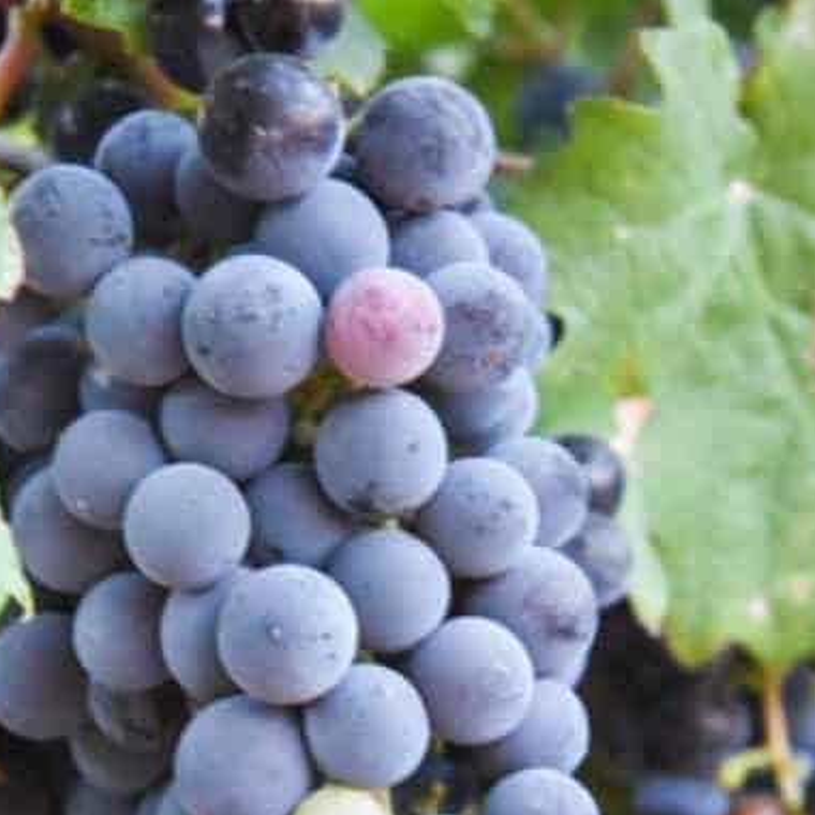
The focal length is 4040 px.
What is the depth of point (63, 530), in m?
0.466
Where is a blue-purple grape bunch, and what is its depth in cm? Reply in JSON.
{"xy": [309, 659], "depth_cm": 44.2}
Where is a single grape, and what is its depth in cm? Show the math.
Location: (271, 129)
Edge pixels: (239, 61), (303, 196)
Size in pixels = sqrt((303 - 239)^2 + (196 - 61)^2) = 149 px
True size ≈ 1.7 cm
Distance = focal length * true size / size in pixels = 4040 * 1.7 / 149 = 46.1 cm
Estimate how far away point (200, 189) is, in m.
0.465
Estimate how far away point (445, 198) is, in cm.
46.3
